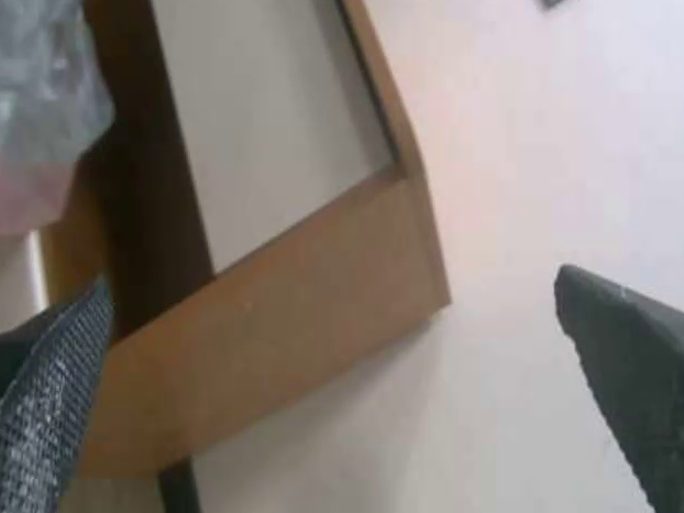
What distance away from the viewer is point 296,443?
70.1 centimetres

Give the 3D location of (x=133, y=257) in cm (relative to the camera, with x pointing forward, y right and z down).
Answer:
(71.4, -28.9, 0.1)

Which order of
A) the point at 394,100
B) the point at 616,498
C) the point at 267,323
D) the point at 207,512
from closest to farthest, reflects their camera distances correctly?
the point at 394,100 < the point at 267,323 < the point at 616,498 < the point at 207,512

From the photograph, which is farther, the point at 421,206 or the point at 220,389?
the point at 220,389

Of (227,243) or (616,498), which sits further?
(616,498)

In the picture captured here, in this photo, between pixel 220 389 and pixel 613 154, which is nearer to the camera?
pixel 220 389

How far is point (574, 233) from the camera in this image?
0.664 m

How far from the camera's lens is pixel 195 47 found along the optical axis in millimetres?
449

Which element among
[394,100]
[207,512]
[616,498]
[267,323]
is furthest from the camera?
[207,512]

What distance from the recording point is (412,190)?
400 mm

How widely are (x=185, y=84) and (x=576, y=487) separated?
522mm

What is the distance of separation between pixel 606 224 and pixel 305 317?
38.5 centimetres

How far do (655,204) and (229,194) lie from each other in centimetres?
50.4

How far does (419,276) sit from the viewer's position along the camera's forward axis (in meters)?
0.547

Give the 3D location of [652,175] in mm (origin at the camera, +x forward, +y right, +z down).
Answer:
(655, 358, -70)

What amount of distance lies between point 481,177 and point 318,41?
0.350 m

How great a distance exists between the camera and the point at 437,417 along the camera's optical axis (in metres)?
0.662

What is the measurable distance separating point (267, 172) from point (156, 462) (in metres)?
0.418

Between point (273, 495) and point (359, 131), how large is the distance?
0.440 m

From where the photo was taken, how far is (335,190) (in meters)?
0.392

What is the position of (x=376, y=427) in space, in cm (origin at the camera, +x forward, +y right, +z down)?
(67.8, 4.2, 16.3)

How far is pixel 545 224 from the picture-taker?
0.675 m

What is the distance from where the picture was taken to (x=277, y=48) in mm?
429
